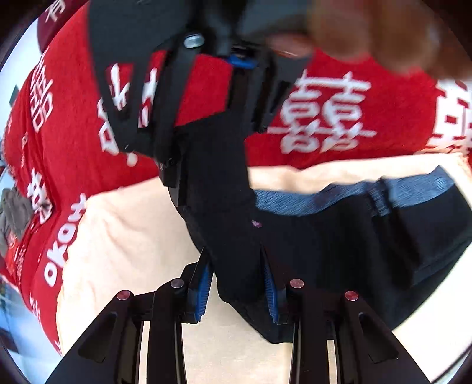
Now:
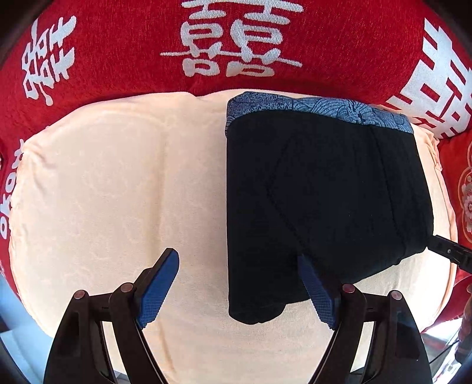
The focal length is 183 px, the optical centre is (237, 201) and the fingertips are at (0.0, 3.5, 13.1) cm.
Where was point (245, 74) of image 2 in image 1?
[336, 148]
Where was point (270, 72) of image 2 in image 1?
[353, 145]
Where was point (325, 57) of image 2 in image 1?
[388, 123]
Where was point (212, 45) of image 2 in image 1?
[309, 124]
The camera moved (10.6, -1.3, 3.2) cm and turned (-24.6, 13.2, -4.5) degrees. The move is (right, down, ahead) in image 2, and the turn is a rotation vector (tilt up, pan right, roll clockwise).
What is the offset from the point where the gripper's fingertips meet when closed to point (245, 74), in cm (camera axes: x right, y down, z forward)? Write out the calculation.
Match in image 1: (336, 148)
Lens distortion: too large to triangulate
Depth by eye ≈ 20.8 cm
Right of the camera ≈ 1.1 cm
Down from the camera ≈ -17.4 cm
Offset = (right, down, depth) - fingertips = (1.1, -17.4, 20.8) - (0.0, 3.5, 13.1) = (1.1, -20.9, 7.7) cm
Would the fingertips close on that exact spot? no
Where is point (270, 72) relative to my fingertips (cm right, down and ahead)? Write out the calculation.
Match in image 1: (353, 145)
Lens distortion: too large to triangulate
Depth by eye ≈ 20.0 cm
Right of the camera ≈ 4.5 cm
Down from the camera ≈ -17.5 cm
Offset = (right, down, depth) - fingertips = (4.5, -17.5, 20.0) - (0.0, 3.5, 13.1) = (4.5, -21.0, 6.9) cm
Would the fingertips close on that exact spot? no
